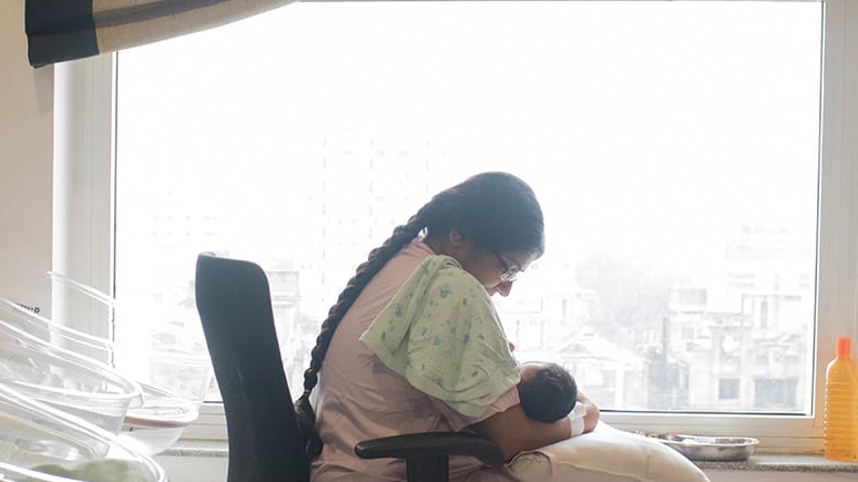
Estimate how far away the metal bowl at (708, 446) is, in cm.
287.7
